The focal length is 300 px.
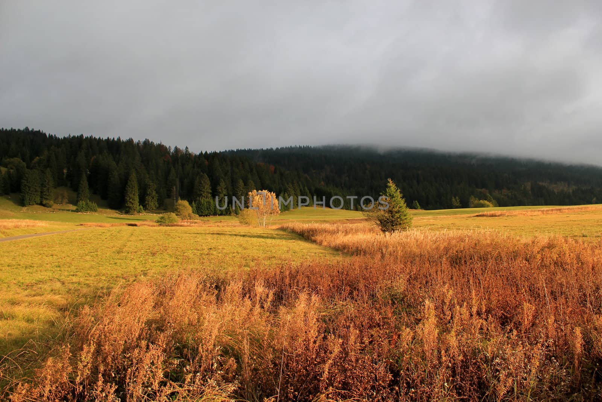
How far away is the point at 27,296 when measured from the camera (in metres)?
7.75

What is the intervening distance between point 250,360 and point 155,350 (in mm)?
1054

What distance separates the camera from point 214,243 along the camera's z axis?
64.5 ft

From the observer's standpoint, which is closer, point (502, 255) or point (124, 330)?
point (124, 330)

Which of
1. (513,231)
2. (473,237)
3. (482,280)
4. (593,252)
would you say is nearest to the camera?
(482,280)

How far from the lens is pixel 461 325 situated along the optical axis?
13.9ft

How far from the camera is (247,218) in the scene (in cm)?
5597

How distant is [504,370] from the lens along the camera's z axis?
119 inches

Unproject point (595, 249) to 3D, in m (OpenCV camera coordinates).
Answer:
(9.35, 1.54, 9.43)

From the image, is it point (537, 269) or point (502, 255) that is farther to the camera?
point (502, 255)

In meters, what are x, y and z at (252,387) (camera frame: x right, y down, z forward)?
(-0.52, 2.01, 3.21)

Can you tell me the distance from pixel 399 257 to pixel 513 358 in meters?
6.40

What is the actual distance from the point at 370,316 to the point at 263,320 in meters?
1.63

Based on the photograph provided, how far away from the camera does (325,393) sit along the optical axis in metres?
2.87

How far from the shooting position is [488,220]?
44.0m

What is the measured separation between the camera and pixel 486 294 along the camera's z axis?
5.12 metres

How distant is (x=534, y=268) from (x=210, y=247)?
15.3m

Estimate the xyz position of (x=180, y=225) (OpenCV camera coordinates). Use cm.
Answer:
(-2096, 417, 5150)

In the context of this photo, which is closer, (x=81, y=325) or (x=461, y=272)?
(x=81, y=325)

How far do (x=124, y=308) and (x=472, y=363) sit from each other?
16.0ft

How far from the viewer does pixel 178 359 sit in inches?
146

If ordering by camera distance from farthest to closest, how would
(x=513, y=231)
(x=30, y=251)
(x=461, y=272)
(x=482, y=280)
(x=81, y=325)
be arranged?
(x=513, y=231) → (x=30, y=251) → (x=461, y=272) → (x=482, y=280) → (x=81, y=325)

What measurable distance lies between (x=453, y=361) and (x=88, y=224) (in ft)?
209
